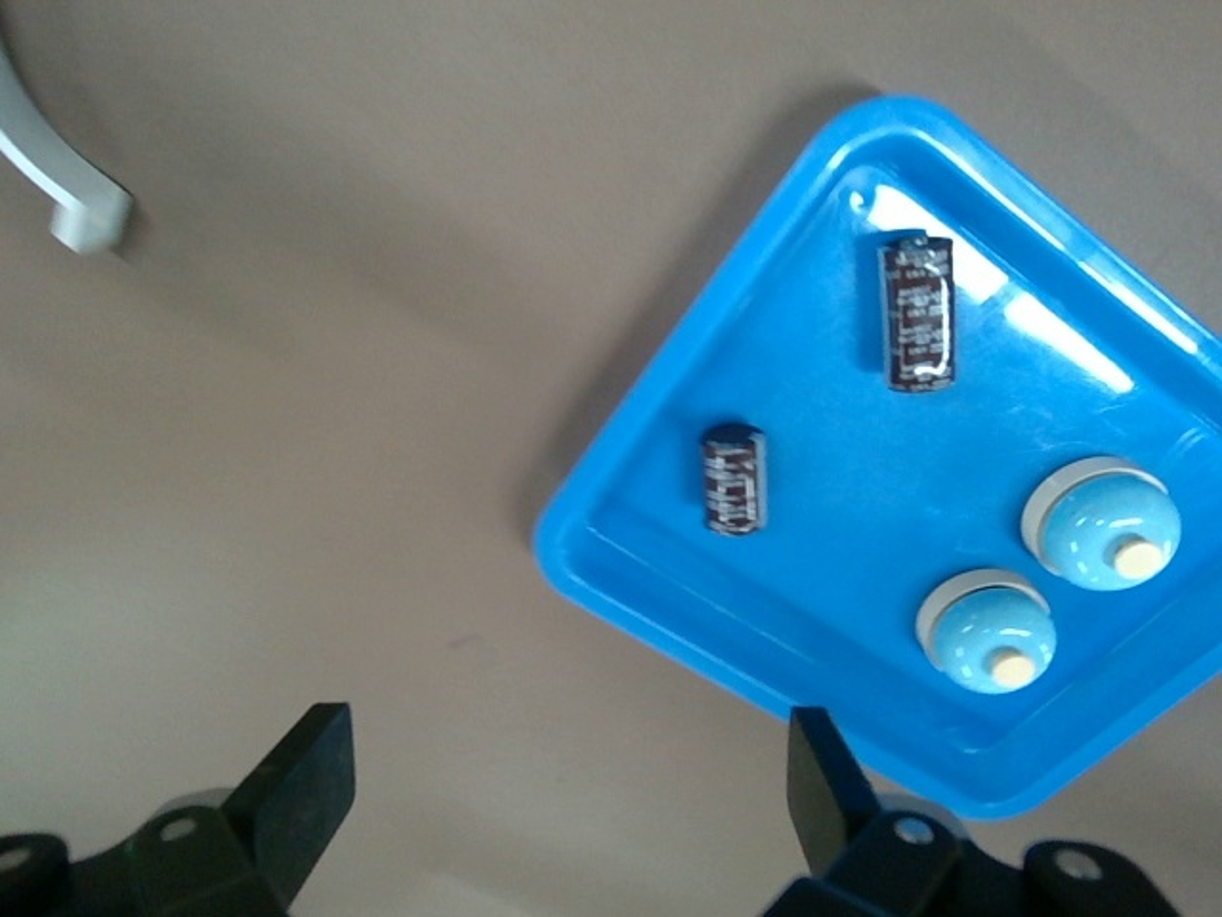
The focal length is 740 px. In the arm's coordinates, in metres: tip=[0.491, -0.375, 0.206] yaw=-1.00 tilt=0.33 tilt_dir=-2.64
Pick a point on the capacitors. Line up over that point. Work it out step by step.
Capacitors: pixel (732, 482)
Spot straight below the gripper: (602, 441)
Gap right in the image ≈ 0.059 m
Gap up in the image ≈ -0.020 m
Image right, in the arm's axes = (cos(yaw), sin(yaw)) = (cos(-1.00), sin(-1.00)) = (0.540, -0.841)
Image up, in the arm's axes = (-sin(yaw), cos(yaw)) = (0.841, 0.540)
Move = gap right · image right + gap up · image up = 0.059 · (0.540, -0.841) + (-0.020) · (0.841, 0.540) = (0.015, -0.060) m
Goal = tip + move = (0.491, -0.375) + (0.015, -0.060) = (0.506, -0.435) m
Distance to move = √(0.015² + (-0.060)²) = 0.062 m
Already lined up (within 0.02 m)? 0.062 ≥ 0.02, so no
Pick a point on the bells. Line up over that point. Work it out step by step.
Bells: pixel (991, 631)
Spot straight below the gripper: (602, 441)
Gap right in the image ≈ 0.188 m
Gap up in the image ≈ -0.101 m
Image right, in the arm's axes = (cos(yaw), sin(yaw)) = (cos(-1.00), sin(-1.00)) = (0.540, -0.841)
Image up, in the arm's axes = (-sin(yaw), cos(yaw)) = (0.841, 0.540)
Move = gap right · image right + gap up · image up = 0.188 · (0.540, -0.841) + (-0.101) · (0.841, 0.540) = (0.017, -0.213) m
Goal = tip + move = (0.491, -0.375) + (0.017, -0.213) = (0.508, -0.588) m
Distance to move = √(0.017² + (-0.213)²) = 0.214 m
Already lined up (within 0.02 m)? 0.214 ≥ 0.02, so no
